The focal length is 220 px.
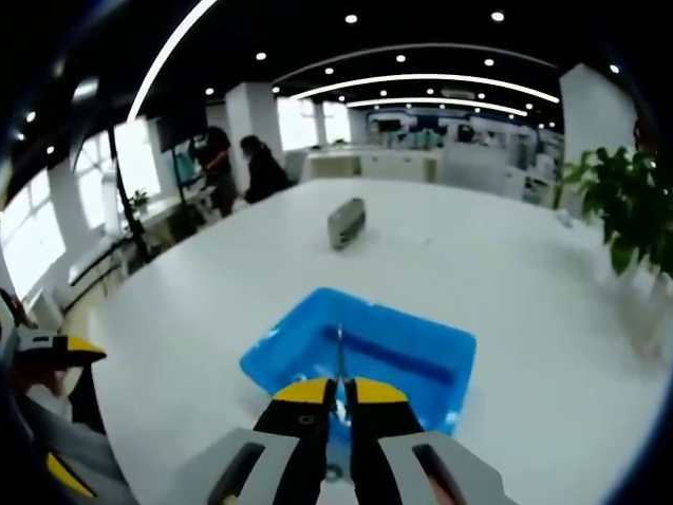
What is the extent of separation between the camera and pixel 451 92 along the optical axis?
3.205 meters

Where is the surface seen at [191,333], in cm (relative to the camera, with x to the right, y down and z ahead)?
(-21.2, 11.4, 26.1)

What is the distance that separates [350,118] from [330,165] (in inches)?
115.51

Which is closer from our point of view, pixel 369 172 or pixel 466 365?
pixel 466 365

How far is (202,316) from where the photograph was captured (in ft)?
0.959

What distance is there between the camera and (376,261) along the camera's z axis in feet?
1.235

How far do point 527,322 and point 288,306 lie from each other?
334 millimetres

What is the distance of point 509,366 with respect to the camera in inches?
6.46

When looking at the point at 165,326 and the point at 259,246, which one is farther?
the point at 259,246

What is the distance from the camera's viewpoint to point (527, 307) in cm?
22.6

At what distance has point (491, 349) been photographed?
0.624ft

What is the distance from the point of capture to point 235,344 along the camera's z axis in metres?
0.243

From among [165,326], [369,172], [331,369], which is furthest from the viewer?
[369,172]

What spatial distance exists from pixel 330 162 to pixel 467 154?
2416 mm

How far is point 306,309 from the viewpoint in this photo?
0.223m

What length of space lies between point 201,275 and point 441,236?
51.1 cm

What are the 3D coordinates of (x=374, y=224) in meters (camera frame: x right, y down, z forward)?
(0.089, -0.066, 0.519)
